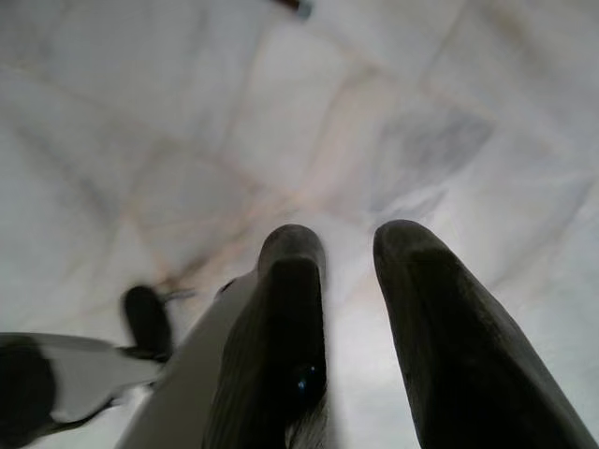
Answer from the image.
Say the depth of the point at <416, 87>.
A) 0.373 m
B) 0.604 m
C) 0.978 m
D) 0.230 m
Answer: B
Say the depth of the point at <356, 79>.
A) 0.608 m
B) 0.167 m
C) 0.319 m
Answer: A
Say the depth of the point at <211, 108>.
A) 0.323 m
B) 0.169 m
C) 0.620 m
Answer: C
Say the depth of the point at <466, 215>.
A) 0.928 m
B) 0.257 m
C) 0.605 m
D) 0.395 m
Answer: C
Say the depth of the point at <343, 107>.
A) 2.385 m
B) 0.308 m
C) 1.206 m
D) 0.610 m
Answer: D
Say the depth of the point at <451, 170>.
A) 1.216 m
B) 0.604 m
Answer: B
